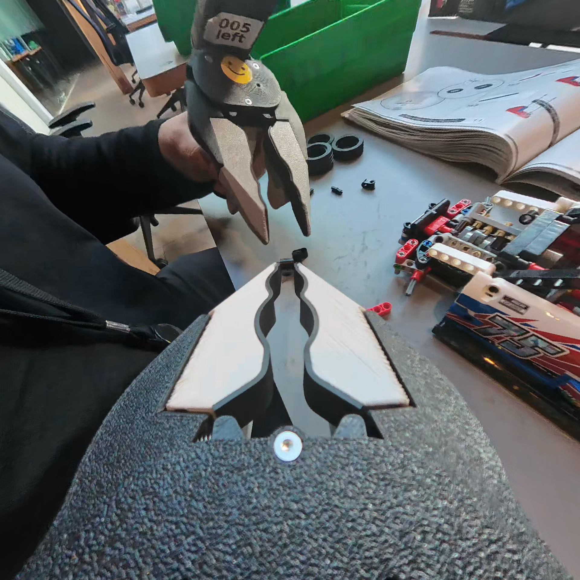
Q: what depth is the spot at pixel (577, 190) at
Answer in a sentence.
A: Measured from the camera, the spot at pixel (577, 190) is 20.6 cm away.
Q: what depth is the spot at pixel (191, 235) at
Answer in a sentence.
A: Measured from the camera, the spot at pixel (191, 235) is 142.9 cm away.
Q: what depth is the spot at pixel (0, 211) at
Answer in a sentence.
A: Measured from the camera, the spot at pixel (0, 211) is 16.9 cm away.
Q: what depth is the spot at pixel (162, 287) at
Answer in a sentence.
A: Measured from the camera, the spot at pixel (162, 287) is 26.5 cm away.
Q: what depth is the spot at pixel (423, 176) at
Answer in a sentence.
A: Measured from the camera, the spot at pixel (423, 176) is 27.6 cm away.
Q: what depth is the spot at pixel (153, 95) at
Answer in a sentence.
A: Measured from the camera, the spot at pixel (153, 95) is 52.5 cm away.
